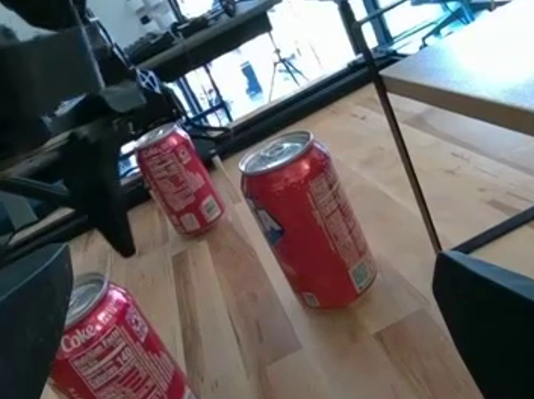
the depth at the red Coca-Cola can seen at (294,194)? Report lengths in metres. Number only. 0.321
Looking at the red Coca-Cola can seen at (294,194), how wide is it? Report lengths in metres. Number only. 0.063
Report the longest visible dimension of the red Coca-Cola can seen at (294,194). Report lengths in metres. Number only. 0.131
